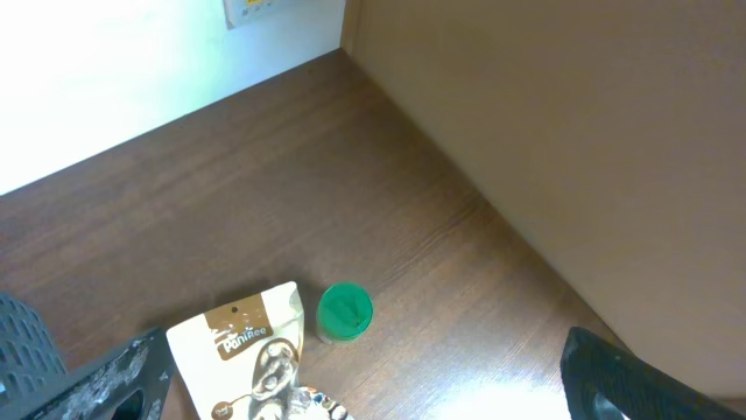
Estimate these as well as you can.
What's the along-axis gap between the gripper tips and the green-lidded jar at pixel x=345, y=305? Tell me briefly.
0.292 meters in the pointing direction.
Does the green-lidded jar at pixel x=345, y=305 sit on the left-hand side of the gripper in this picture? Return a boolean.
True
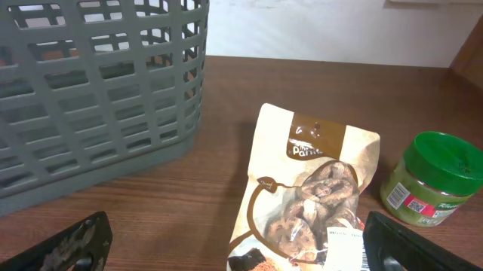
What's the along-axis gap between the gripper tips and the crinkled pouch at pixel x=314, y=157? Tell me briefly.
0.189 meters in the pointing direction.
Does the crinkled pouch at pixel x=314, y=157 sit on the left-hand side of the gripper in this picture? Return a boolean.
False
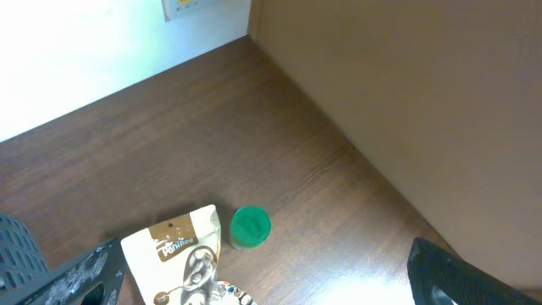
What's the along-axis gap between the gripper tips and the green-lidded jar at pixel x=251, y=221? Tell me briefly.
0.293 meters in the pointing direction.
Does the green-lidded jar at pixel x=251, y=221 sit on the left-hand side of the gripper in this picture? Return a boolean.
True
